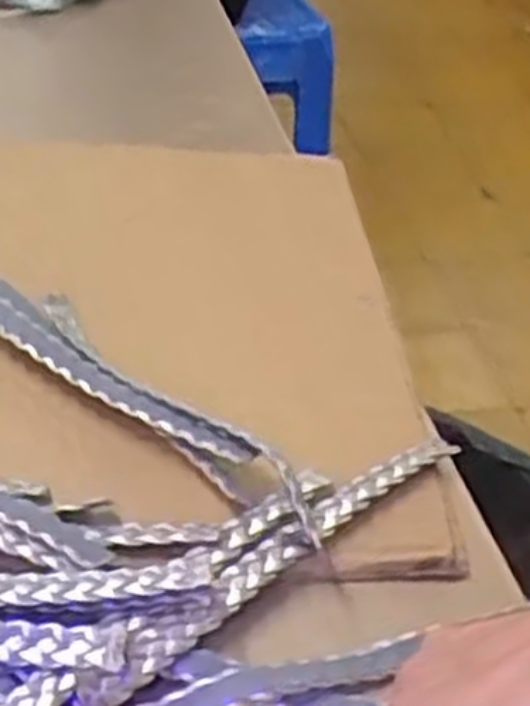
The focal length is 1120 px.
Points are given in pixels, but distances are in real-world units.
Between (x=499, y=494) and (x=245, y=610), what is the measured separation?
62.5 cm

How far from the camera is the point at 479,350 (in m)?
1.603

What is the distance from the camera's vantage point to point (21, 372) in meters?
0.422

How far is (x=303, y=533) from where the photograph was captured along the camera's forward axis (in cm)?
36.7

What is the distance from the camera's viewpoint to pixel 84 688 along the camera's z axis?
312 millimetres

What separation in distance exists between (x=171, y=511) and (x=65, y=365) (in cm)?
7.7

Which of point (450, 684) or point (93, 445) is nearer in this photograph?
point (450, 684)

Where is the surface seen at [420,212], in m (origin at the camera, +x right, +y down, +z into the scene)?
(0.253, -0.229, 1.854)

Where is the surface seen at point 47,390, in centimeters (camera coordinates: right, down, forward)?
(-8.2, 1.4, 41.7)

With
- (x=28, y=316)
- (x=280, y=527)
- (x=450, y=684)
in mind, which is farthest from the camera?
(x=28, y=316)

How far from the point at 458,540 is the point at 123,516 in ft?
0.383

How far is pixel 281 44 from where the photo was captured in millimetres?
1396

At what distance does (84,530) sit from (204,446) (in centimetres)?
5.2

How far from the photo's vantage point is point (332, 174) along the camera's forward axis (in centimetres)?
58.2

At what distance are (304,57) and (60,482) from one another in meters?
1.100

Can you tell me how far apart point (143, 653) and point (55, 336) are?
0.141 meters

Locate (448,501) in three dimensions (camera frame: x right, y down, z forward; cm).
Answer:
(6.5, 5.3, 39.9)

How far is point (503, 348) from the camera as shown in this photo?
5.321ft

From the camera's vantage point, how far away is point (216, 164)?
1.876ft

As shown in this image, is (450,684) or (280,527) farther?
(280,527)

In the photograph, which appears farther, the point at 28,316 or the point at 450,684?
the point at 28,316

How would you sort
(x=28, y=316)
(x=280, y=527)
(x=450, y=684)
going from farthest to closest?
(x=28, y=316), (x=280, y=527), (x=450, y=684)

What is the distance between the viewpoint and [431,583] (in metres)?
0.382
